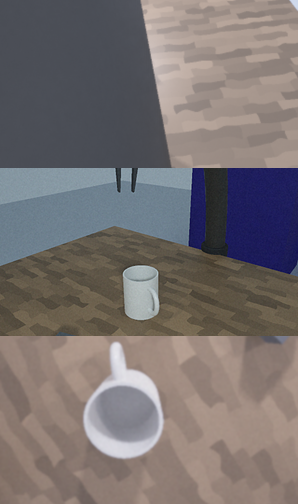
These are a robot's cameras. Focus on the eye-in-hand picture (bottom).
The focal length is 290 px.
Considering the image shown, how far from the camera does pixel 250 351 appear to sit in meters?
0.36

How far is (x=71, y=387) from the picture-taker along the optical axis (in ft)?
1.21

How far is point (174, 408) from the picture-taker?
380 mm

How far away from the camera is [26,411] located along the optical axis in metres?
0.38

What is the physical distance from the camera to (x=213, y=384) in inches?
14.64

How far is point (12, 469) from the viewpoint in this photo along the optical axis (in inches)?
15.90

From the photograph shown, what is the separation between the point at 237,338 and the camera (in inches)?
13.97

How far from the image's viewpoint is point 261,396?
1.240 ft
